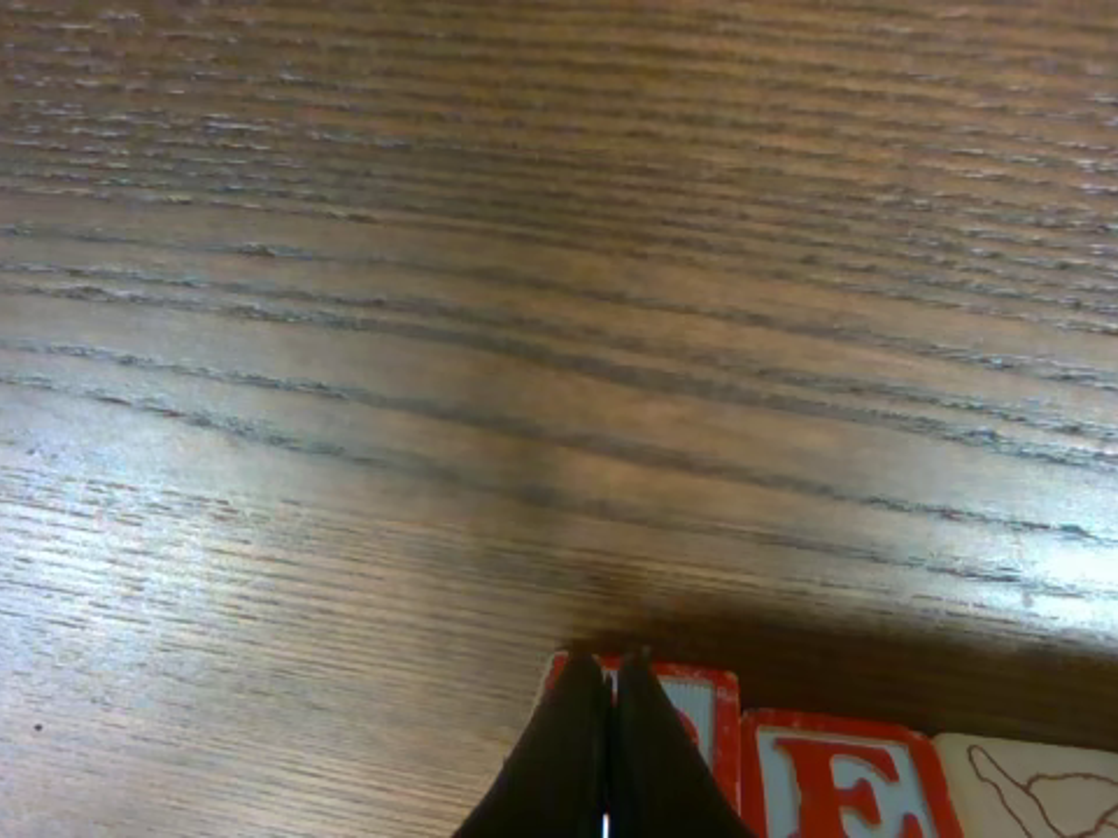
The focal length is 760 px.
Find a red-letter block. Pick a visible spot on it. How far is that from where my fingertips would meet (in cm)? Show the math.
Where the fingertips would meet: pixel (602, 693), depth ~ 9.5 cm
Red-letter block: pixel (839, 780), depth ~ 10.6 cm
Forward = object depth - fingertip depth = 10.6 - 9.5 = 1.1 cm
Right of the fingertips ~ 3.3 cm
Down from the fingertips ~ 1.7 cm
Distance = sqrt(forward**2 + right**2 + down**2) = sqrt(1.1**2 + 3.3**2 + 1.7**2) = 3.9 cm
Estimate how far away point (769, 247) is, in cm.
9.4
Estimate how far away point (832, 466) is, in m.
0.104
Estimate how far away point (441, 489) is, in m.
0.114
